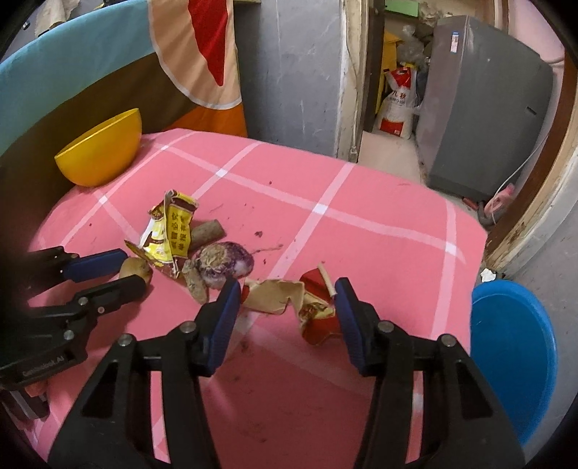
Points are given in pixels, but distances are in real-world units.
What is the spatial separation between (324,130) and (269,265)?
53.5cm

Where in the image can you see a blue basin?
(513, 346)

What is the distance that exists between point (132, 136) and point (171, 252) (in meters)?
0.191

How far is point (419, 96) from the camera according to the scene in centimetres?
99.4

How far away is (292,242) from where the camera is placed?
5.99 inches

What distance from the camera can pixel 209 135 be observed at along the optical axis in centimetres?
25.8

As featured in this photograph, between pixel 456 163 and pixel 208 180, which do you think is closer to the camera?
pixel 208 180

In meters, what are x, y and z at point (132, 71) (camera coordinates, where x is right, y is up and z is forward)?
(-0.238, 0.246, 0.216)

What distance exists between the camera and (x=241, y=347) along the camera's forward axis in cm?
10.7

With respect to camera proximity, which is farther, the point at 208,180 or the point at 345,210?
the point at 208,180

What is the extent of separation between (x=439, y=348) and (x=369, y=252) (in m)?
0.085

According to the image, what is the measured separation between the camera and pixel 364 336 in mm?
71

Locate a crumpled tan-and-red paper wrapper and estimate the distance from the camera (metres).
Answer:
(289, 299), 0.120 metres

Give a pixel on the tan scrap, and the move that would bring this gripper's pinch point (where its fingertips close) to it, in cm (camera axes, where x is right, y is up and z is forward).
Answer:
(136, 269), offset (-10.9, 0.7, 0.4)

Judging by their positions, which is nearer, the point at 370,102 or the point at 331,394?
the point at 331,394

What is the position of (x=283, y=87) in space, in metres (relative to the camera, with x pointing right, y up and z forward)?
(-0.005, 0.384, 0.510)

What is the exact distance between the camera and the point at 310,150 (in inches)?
25.06

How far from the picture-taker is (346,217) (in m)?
0.162

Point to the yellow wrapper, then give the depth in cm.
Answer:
[170,231], 12.7 cm

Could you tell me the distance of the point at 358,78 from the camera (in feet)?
1.419

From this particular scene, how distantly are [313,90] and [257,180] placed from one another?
43.9cm
